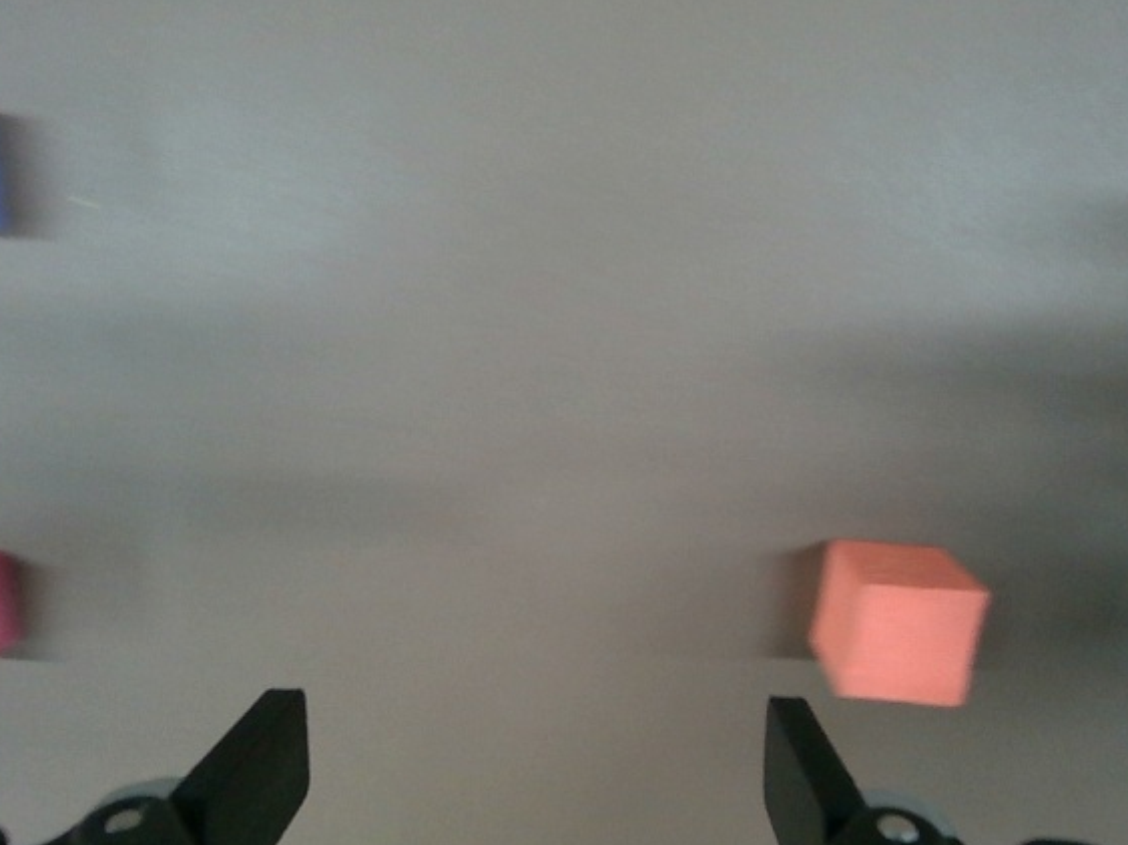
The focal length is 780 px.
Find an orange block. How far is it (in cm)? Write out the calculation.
Pixel: (898, 617)
Opposite edges: (815, 614), (979, 630)
Apparent size = sqrt((979 - 815)**2 + (630 - 614)**2) = 165 px
True size ~ 8.2 cm
Distance = focal length * true size / apparent size = 780 * 8.2 / 165 = 38.8 cm
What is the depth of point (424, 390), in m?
0.412
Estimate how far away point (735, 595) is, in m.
0.432
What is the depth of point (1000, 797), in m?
0.455
